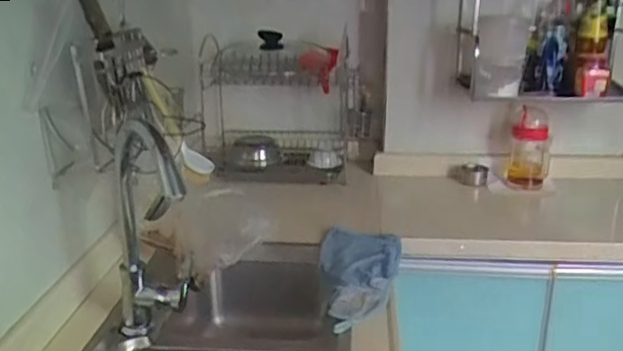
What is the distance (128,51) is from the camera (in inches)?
40.63

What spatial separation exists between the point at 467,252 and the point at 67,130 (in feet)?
2.79

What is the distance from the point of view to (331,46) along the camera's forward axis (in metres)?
1.61

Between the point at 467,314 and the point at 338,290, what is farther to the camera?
the point at 467,314

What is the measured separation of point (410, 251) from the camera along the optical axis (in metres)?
1.32

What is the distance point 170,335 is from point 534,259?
0.78m

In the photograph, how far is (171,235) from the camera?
120.0cm

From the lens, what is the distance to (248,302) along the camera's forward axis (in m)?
1.28

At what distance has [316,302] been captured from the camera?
50.97 inches

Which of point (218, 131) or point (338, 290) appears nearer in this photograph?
point (338, 290)

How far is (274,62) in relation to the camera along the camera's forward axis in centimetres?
162.3

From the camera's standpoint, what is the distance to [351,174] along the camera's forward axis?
1.71 meters

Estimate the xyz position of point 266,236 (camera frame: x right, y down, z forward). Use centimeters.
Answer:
(-9.6, 13.1, 133.3)

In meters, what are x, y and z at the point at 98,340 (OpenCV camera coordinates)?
(-0.345, 0.267, 1.002)

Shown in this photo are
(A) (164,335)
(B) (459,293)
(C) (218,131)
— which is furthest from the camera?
(C) (218,131)

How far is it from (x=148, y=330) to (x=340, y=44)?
912mm

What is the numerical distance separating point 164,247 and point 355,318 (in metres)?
0.41

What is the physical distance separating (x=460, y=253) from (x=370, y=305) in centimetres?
38.0

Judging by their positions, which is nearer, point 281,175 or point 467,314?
point 467,314

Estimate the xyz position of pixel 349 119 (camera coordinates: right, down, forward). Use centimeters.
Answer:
(11.0, -16.2, 178.5)

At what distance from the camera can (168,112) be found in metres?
1.05

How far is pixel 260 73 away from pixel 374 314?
2.601 feet

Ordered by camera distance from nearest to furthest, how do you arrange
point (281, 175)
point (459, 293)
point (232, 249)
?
1. point (232, 249)
2. point (459, 293)
3. point (281, 175)
